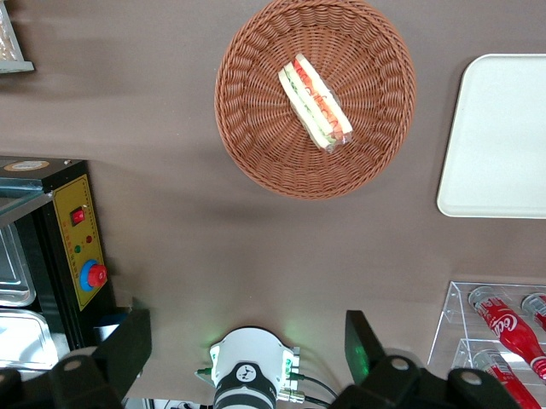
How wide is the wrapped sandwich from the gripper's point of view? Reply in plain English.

The width across the wrapped sandwich works out to 0.053 meters.

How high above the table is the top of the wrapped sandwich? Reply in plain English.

The top of the wrapped sandwich is 0.130 meters above the table.

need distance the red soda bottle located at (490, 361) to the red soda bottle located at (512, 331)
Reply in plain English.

A straight line from the red soda bottle located at (490, 361) to the red soda bottle located at (512, 331) would be 0.085 meters long.

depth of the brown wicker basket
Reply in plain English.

The brown wicker basket has a depth from the camera of 0.493 meters.

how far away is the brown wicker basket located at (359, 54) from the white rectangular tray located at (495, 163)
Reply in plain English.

A string stretched from the white rectangular tray located at (495, 163) to the brown wicker basket located at (359, 54) would measure 0.300 meters.

